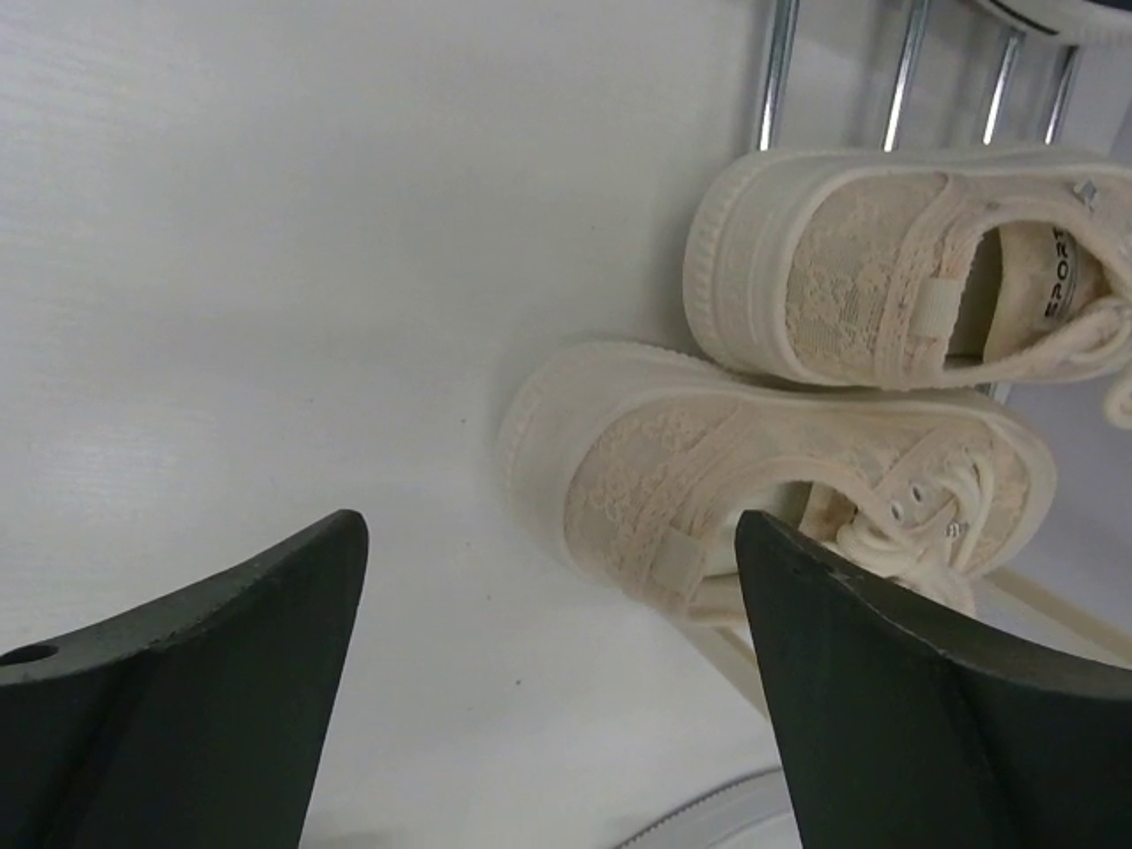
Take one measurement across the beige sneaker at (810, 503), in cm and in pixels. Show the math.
Actual size ≈ 20.3 cm
Edge pixels: (500, 460), (1032, 534)
Size in the image = sqrt((1032 - 500)^2 + (534 - 460)^2) = 537 px
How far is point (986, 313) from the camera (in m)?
0.226
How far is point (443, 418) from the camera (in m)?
0.261
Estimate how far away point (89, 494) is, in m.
0.217
